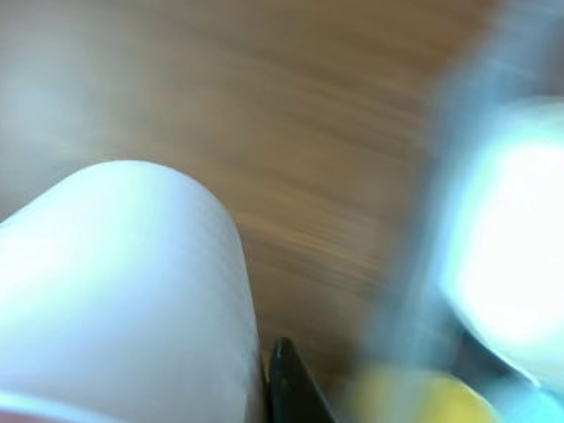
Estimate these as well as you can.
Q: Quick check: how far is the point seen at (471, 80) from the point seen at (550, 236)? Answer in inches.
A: 5.7 in
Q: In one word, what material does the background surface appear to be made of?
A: Wood
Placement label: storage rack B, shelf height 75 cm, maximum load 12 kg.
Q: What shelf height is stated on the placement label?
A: The stated shelf height is 75 cm.
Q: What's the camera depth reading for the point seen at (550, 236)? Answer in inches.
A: 15.1 in
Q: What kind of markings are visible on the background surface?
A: Faint, blurred streaks
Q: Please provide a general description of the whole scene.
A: The photo is largely out of focus and shows a brown, wood-like surface, with a smooth, rounded white object at the lower left and a dark, pointed shape beside it. On the right is a blurred greyish area with a very bright white shape, and yellow and light blue patches appear near the bottom.
